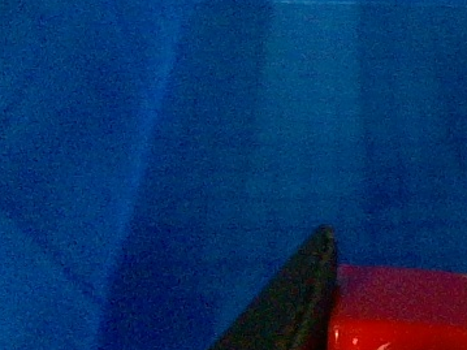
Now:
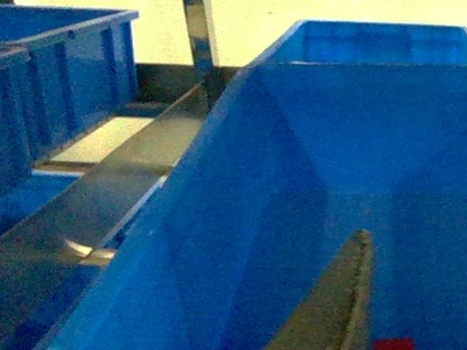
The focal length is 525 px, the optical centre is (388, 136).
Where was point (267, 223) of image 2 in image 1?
[185, 48]
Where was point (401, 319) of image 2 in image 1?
[371, 192]
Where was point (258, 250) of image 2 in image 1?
[173, 90]
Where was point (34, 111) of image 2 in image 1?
out of view
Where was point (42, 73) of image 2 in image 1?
out of view
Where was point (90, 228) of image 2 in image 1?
out of view
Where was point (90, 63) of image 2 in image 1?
out of view
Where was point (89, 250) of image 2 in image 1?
out of view
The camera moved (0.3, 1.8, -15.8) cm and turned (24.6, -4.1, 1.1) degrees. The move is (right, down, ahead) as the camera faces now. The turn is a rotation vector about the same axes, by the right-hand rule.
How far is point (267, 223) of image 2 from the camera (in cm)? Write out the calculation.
In image 1: (185, 48)
Lens distortion: small
Corrected for the turn = (185, 48) rotated by (-24.6, 4.1, -1.1) degrees = (224, 281)
Parallax in y = 281 - 223 = 58 px
Pixels from centre = 281 - 136 = 145 px
Depth = (focal length × move down - pixels from centre × move ahead) / parallax = (525 × 1.8 - 145 × (-15.8)) / 58 = (945 - (-2291)) / 58 = 3236 / 58 = 55.8 cm
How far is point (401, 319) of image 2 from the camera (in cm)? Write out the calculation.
In image 1: (371, 192)
Lens distortion: small
Corrected for the turn = (371, 192) rotated by (-24.6, 4.1, -1.1) degrees = (413, 448)
Parallax in y = 448 - 319 = 129 px
Pixels from centre = 448 - 136 = 312 px
Depth = (focal length × move down - pixels from centre × move ahead) / parallax = (525 × 1.8 - 312 × (-15.8)) / 129 = (945 - (-4929.6)) / 129 = 5874.6 / 129 = 45.5 cm
